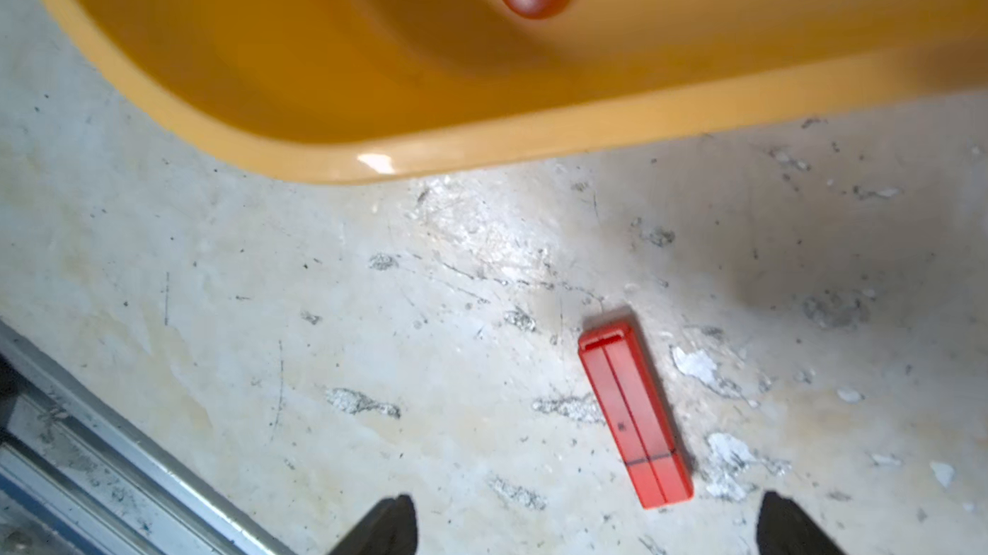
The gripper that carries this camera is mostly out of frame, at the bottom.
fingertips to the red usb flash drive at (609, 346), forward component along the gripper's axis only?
0.048 m
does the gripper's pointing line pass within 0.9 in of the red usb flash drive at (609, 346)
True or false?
True
